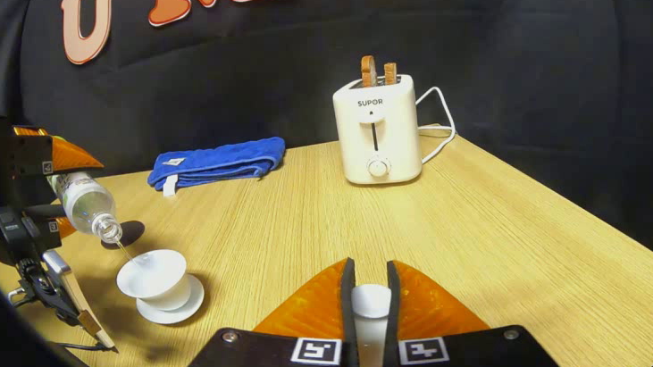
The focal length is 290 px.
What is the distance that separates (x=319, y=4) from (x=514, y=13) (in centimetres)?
46.9

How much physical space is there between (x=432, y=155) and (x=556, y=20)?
18.64 inches

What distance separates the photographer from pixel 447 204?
37.5 cm

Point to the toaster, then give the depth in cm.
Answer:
(377,128), 41.8 cm

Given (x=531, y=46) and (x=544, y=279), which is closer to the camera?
(x=544, y=279)

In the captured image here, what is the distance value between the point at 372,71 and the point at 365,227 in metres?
0.319

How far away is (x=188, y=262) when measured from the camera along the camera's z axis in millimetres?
353

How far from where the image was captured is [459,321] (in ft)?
0.269

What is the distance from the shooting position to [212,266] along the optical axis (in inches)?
13.39

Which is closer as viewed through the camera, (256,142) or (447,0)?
(447,0)

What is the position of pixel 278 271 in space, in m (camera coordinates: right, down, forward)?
(-0.058, 0.117, 0.320)

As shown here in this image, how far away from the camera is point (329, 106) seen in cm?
68.6

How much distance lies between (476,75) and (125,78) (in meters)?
0.957

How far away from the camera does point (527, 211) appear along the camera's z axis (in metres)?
0.300

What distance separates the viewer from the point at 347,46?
1.910 feet

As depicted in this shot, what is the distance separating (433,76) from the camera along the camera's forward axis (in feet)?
2.022

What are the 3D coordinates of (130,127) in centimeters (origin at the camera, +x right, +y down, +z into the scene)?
(-59.3, -15.4, 69.7)

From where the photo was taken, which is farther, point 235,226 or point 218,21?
point 218,21
